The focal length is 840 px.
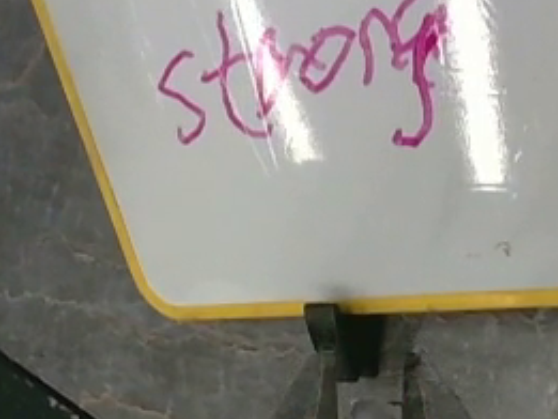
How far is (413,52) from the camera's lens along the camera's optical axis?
9.62 inches

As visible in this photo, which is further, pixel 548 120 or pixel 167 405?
pixel 167 405

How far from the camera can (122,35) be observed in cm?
31.5

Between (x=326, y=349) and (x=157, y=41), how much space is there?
0.123m

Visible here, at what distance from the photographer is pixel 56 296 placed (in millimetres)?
437

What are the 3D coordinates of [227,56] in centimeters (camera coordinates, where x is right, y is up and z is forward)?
(-1.6, 5.0, 28.8)

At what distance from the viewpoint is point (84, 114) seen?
34.2cm

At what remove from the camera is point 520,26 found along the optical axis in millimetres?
222

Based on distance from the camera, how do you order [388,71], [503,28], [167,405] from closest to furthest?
[503,28]
[388,71]
[167,405]

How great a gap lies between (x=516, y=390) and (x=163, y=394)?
166 mm

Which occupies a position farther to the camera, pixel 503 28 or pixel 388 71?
pixel 388 71

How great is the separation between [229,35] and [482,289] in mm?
117

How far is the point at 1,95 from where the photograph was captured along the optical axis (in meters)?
0.526

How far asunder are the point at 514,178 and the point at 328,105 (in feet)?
0.214

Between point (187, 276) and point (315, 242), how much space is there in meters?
0.068

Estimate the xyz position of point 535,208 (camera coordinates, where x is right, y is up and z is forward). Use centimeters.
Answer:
(7.4, 0.0, 23.6)

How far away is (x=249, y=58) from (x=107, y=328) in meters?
0.177

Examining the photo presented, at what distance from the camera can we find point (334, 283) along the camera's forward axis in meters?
0.292

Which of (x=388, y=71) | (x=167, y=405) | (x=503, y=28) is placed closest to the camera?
(x=503, y=28)

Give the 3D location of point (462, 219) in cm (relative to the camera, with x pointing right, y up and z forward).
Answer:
(5.6, -0.3, 25.2)

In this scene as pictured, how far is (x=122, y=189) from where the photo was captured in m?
0.343

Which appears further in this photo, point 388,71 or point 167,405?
point 167,405

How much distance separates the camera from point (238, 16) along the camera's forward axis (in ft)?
0.917
